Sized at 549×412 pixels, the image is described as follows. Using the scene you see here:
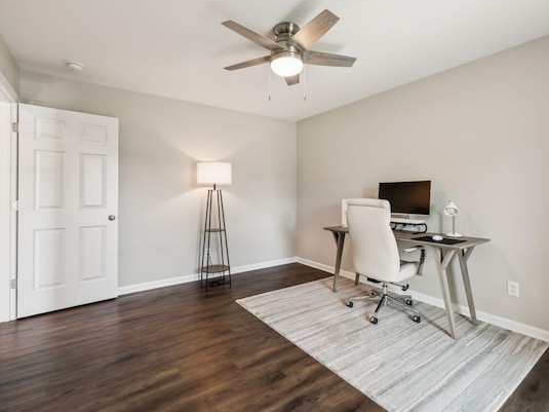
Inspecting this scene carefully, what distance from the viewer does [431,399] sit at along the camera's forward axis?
1.58 meters

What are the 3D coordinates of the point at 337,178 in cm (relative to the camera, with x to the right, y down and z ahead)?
(95, -41, 411)

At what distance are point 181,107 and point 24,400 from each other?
322cm

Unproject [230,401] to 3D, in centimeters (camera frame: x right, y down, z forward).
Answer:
(-25, 114, 167)

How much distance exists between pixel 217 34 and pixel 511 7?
212 centimetres

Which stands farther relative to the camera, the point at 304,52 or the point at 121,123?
the point at 121,123

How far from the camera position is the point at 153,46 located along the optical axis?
2.49 m

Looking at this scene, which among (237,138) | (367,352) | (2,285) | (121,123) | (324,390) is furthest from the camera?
(237,138)

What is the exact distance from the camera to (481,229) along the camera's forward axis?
2.50 m

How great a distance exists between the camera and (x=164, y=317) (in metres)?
2.84

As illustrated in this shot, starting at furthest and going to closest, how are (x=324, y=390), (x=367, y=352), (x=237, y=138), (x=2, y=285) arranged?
(x=237, y=138) → (x=2, y=285) → (x=367, y=352) → (x=324, y=390)

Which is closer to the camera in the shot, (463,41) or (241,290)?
(463,41)

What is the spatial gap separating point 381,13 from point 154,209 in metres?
3.22

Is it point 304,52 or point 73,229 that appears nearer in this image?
point 304,52

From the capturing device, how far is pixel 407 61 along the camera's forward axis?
2582 mm

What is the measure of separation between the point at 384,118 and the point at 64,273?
3979 mm

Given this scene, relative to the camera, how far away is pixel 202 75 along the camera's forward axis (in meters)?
3.03

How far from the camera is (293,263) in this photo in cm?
482

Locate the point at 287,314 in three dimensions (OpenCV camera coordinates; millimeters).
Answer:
(143, 1077, 2783)

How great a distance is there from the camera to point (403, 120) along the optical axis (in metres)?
3.17

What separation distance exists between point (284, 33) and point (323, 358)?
2429mm

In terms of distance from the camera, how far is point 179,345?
2313mm

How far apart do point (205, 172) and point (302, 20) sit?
216cm
